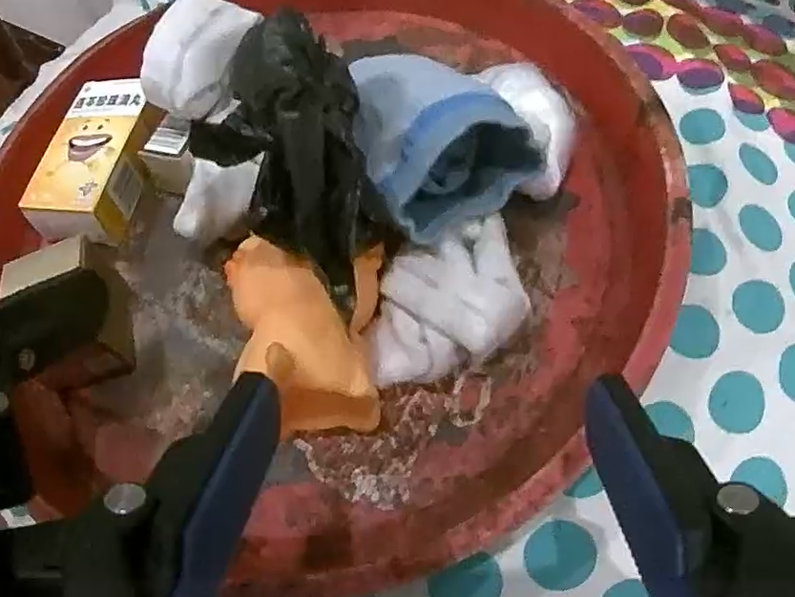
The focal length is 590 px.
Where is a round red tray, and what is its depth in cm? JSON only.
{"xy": [479, 479], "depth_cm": 18.5}
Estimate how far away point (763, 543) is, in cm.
6.0
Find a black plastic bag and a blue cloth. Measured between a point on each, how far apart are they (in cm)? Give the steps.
Black plastic bag: at (315, 203), depth ≈ 15.4 cm
Blue cloth: at (464, 126), depth ≈ 18.1 cm
Offset across the image ≈ 4.8 cm
Depth offset = 18.1 - 15.4 = 2.7 cm
Distance = √(offset across the image² + depth offset²) = √(4.8² + 2.7²) = 5.5 cm
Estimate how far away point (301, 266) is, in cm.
19.0
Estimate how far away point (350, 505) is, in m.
0.18
